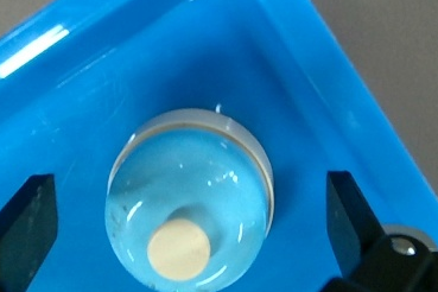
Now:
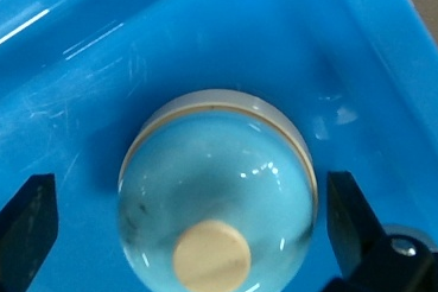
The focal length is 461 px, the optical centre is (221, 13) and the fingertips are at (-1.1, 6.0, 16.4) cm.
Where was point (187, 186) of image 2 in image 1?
[162, 191]
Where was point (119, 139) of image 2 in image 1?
[108, 150]
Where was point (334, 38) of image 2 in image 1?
[280, 66]
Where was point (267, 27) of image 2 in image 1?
[228, 55]
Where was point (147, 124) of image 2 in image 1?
[132, 138]
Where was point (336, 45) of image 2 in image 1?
[283, 71]
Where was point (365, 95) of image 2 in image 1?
[308, 112]
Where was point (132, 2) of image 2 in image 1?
[116, 36]
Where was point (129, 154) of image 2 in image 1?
[117, 163]
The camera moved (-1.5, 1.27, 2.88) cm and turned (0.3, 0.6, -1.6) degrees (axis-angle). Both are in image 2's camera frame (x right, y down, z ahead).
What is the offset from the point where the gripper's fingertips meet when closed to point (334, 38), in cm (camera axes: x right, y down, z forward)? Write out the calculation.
Same point in image 1: (280, 66)
Lens distortion: small
With the camera's turn undone = (280, 66) rotated by (-0.3, -0.6, 1.6) degrees = (274, 70)
Parallax in x = 274 − 334 = -60 px
Pixels from centre = 274 − 221 = 53 px
Depth = (focal length × move right − pixels from centre × move ahead) ÷ parallax = (461 × (-1.5) − 53 × 2.88) ÷ (-60) = (-691.5 − 152.64) ÷ (-60) = -844.14 ÷ (-60) = 14.1 cm
Right of the camera = (x − centre x) × depth ÷ focal length = (334 − 221) × 14.1 ÷ 461 = 3.5 cm
Down from the camera = (y − centre y) × depth ÷ focal length = (38 − 13) × 14.1 ÷ 461 = 0.8 cm
From the fingertips = (right, down, depth) − fingertips = (3.5, 0.8, 14.1) − (-1.1, 6.0, 16.4) = (4.6, -5.2, -2.3) cm
Would the fingertips close on that exact spot? no
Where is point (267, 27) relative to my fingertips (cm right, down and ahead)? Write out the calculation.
Same point in image 1: (228, 55)
Lens distortion: small
With the camera's turn undone = (228, 55) rotated by (-0.3, -0.6, 1.6) degrees = (222, 58)
Parallax in x = 222 − 267 = -45 px
Pixels from centre = 222 − 221 = 1 px
Depth = (focal length × move right − pixels from centre × move ahead) ÷ parallax = (461 × (-1.5) − 1 × 2.88) ÷ (-45) = (-691.5 − 2.88) ÷ (-45) = -694.38 ÷ (-45) = 15.4 cm
Right of the camera = (x − centre x) × depth ÷ focal length = (267 − 221) × 15.4 ÷ 461 = 1.5 cm
Down from the camera = (y − centre y) × depth ÷ focal length = (27 − 13) × 15.4 ÷ 461 = 0.5 cm
From the fingertips = (right, down, depth) − fingertips = (1.5, 0.5, 15.4) − (-1.1, 6.0, 16.4) = (2.6, -5.5, -1.0) cm
Would the fingertips close on that exact spot? no
